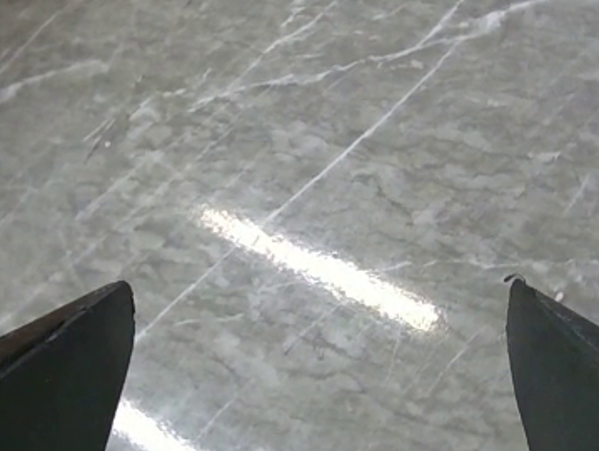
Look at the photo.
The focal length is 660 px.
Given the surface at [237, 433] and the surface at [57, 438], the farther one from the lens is the surface at [237, 433].
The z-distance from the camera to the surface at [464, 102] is 39.8 cm.
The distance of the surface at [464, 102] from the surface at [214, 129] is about 17.2 cm.
